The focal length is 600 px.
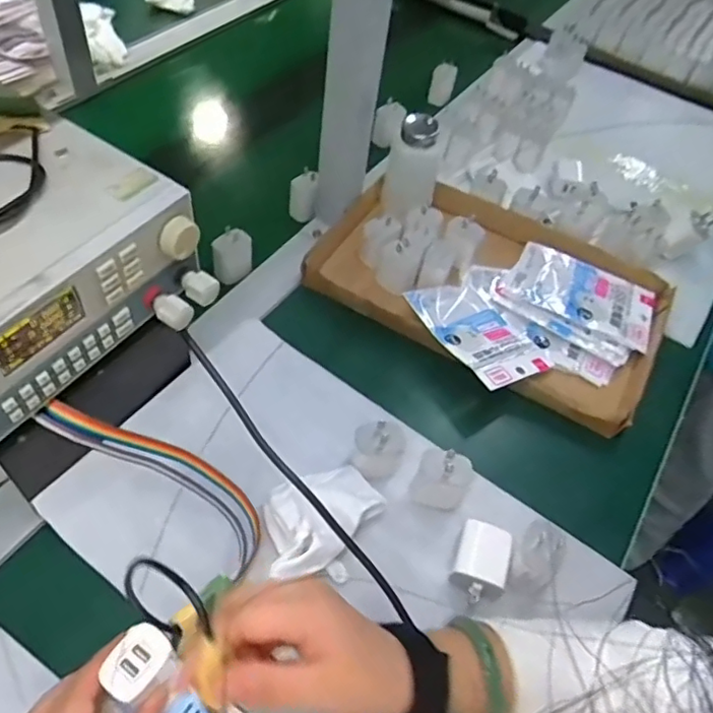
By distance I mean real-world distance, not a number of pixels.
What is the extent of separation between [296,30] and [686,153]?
2.508 feet

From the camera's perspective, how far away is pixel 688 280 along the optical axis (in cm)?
73.4

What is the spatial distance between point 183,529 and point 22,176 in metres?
0.28

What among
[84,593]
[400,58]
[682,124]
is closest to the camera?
[84,593]

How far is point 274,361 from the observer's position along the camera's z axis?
57.9 centimetres

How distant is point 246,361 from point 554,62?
698mm

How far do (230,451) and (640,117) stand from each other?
34.85 inches

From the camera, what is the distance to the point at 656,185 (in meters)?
0.86

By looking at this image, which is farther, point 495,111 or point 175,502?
point 495,111

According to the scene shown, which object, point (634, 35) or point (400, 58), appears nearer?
point (634, 35)

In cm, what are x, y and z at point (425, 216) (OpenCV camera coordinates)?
(7.4, -15.3, 66.5)

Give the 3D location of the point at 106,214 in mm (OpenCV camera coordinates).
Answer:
(-169, -95, 395)

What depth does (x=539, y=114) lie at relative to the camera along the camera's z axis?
0.83 m

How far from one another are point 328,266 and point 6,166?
1.231 ft

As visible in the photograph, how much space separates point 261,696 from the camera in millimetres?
296

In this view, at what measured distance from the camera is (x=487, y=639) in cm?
37.8

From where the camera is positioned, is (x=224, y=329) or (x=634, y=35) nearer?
(x=224, y=329)

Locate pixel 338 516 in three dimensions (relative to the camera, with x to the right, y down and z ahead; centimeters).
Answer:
(-1.5, 12.2, 45.8)

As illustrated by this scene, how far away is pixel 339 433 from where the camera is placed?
0.56 metres

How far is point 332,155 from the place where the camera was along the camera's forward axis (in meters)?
0.65

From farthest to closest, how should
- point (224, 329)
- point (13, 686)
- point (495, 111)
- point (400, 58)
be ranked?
1. point (400, 58)
2. point (495, 111)
3. point (224, 329)
4. point (13, 686)

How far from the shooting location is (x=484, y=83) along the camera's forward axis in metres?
0.87

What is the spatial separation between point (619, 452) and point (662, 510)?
1.793 feet
